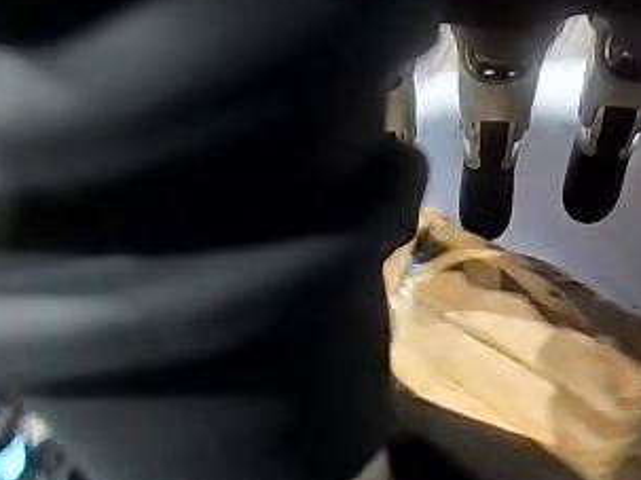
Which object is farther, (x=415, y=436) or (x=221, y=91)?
(x=415, y=436)

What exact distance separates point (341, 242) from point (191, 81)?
0.02 metres

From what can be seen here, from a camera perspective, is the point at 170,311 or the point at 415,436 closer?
the point at 170,311

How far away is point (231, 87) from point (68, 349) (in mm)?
28

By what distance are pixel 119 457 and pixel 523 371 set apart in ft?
0.28

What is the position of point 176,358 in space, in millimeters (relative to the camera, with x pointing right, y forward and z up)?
(-13, 60, -11)

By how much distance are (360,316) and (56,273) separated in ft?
0.09

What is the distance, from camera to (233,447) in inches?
2.52

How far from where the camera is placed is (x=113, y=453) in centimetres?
6.5

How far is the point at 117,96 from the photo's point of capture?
4.8 centimetres

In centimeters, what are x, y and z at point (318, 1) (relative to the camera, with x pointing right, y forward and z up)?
(0.0, 4.5, 1.5)

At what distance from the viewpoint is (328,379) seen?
0.06m

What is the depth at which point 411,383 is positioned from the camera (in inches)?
5.44

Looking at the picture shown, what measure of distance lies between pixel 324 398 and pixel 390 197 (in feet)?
0.07

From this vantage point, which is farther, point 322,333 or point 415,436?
point 415,436

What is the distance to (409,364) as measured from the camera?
0.14 m

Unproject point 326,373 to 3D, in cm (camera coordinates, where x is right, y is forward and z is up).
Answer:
(0.0, 6.2, -1.3)

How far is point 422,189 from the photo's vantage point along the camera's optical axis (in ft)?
0.21

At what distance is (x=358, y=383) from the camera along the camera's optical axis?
0.07 m

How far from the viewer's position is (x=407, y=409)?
0.13m
